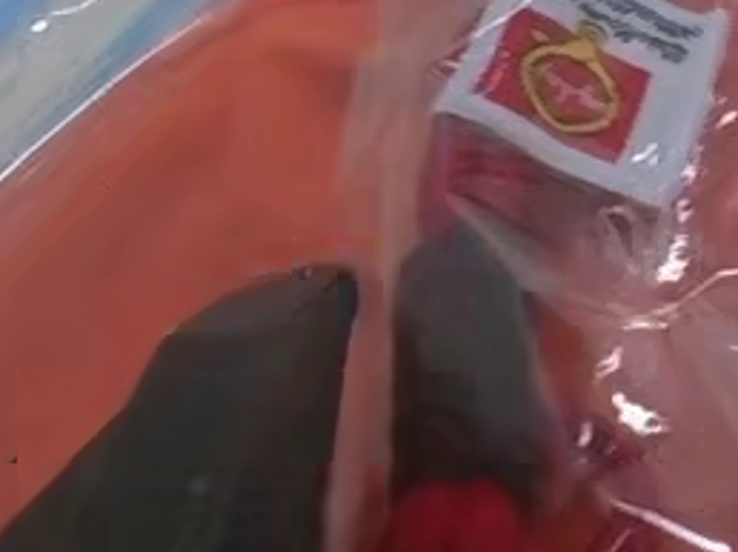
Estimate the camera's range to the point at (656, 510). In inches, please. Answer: 3.6 inches.
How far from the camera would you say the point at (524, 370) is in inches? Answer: 3.9 inches.
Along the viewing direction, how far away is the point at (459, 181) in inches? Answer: 4.3 inches.
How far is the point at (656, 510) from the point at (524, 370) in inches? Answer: 0.7 inches.
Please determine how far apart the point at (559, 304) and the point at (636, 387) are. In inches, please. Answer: 0.4 inches.
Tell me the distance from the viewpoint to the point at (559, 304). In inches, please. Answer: 4.1 inches.
